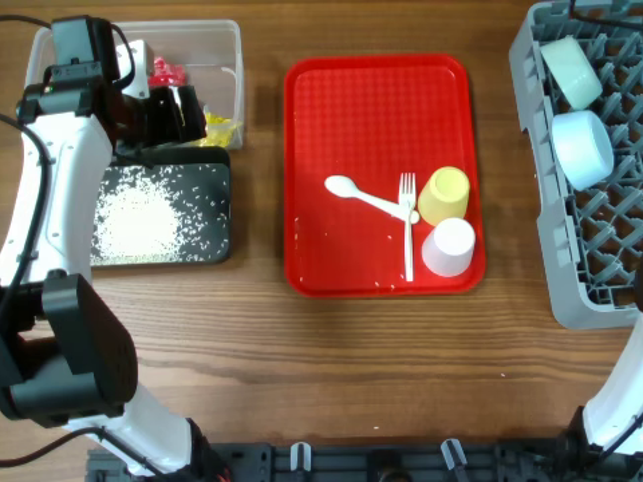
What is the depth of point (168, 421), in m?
0.647
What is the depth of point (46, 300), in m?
0.429
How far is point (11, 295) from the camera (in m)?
0.450
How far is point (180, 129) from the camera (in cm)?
73.6
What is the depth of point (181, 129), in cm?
73.8
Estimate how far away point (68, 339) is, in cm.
44.3
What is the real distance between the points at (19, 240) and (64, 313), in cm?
7.8
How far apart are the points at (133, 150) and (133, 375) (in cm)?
33.8
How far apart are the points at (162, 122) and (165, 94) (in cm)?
3.3
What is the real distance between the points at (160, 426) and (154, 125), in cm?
34.3
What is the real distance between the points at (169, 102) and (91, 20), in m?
0.130
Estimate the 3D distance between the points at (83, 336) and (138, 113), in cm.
32.7
